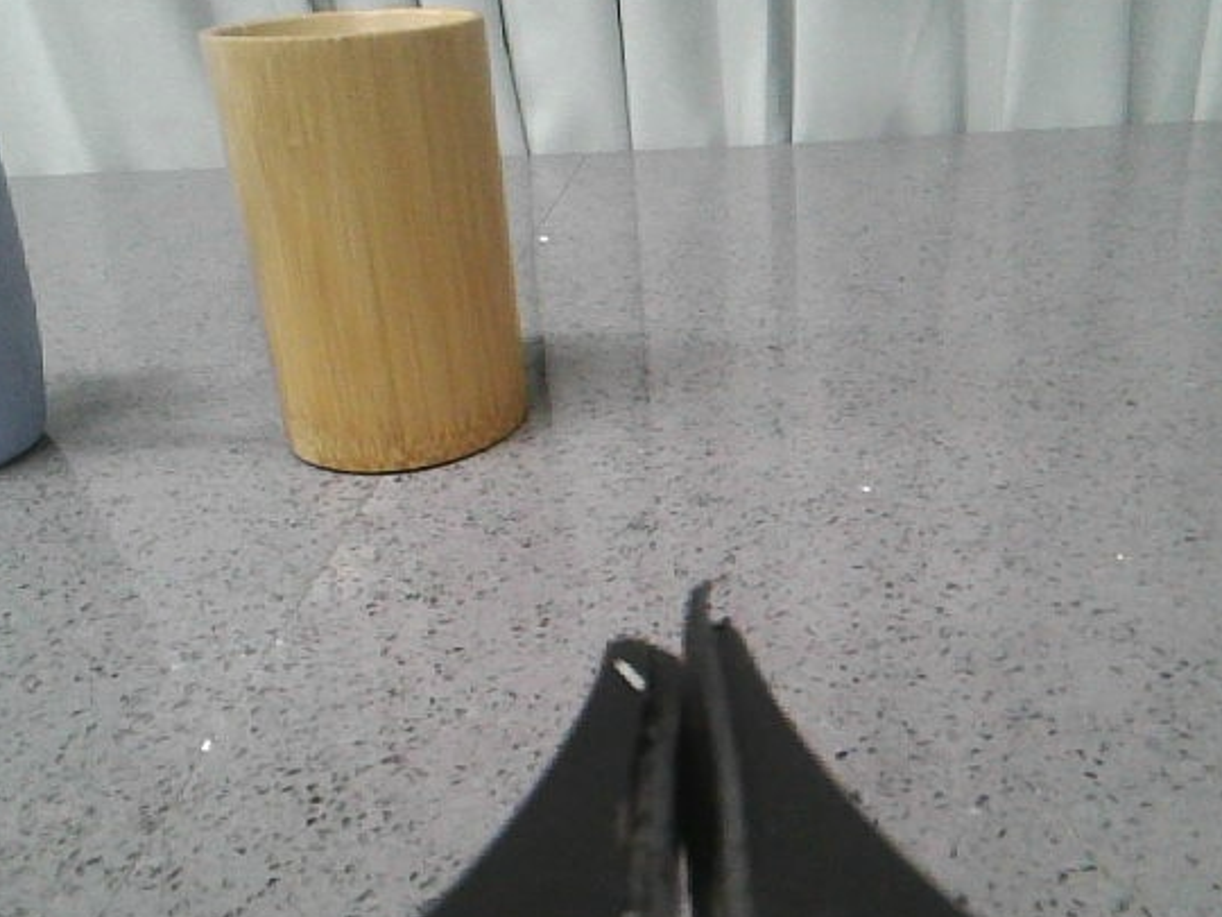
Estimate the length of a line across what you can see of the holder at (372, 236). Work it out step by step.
True size: about 7.8 cm
Edge pixels: (250, 257), (510, 221)
Apparent size = sqrt((510 - 250)^2 + (257 - 221)^2) = 262 px
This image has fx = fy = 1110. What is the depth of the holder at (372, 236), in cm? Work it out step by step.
Depth = focal length * true size / apparent size = 1110 * 7.8 / 262 = 33.0 cm
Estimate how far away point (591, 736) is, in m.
0.09
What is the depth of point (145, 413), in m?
0.41
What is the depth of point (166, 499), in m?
0.34
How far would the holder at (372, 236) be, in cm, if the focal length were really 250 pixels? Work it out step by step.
Depth = focal length * true size / apparent size = 250 * 7.8 / 262 = 7.4 cm
